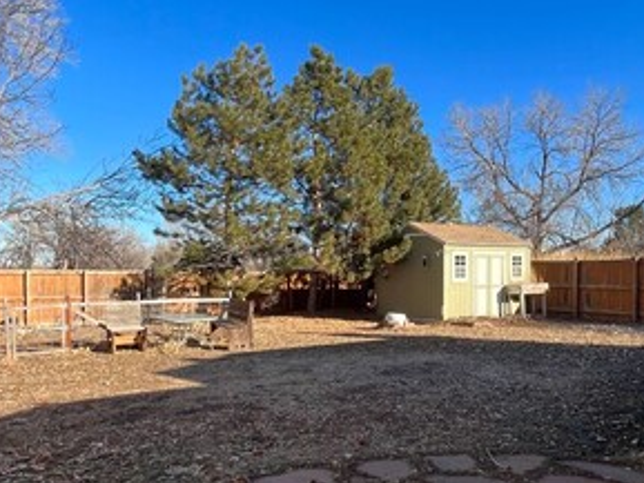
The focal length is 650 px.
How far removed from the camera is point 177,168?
16.6 m

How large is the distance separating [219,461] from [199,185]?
13045 mm

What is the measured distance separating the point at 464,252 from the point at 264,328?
6207 millimetres

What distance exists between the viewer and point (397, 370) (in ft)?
27.2

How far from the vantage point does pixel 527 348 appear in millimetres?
10934

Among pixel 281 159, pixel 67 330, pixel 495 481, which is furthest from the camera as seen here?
pixel 281 159

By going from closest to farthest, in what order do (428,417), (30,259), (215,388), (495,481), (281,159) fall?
(495,481) → (428,417) → (215,388) → (281,159) → (30,259)

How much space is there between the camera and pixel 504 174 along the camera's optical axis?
28.5m

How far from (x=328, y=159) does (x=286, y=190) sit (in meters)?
1.73

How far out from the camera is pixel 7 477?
4154mm

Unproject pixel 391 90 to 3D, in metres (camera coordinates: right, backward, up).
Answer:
(2.26, -21.17, 4.78)

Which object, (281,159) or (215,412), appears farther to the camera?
(281,159)

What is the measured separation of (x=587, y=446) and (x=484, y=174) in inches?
986

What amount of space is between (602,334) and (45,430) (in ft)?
37.5

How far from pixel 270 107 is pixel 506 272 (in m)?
8.27

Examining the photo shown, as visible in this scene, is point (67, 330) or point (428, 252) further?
point (428, 252)

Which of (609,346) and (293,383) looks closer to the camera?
(293,383)

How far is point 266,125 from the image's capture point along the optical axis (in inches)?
676

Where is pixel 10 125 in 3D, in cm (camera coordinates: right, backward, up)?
(-562, -1219, 205)

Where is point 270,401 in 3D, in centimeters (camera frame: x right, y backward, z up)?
(-50, -634, -160)

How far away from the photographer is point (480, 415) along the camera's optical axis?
5594 mm

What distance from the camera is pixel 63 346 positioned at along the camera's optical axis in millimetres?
11098

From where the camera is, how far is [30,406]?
6510 millimetres
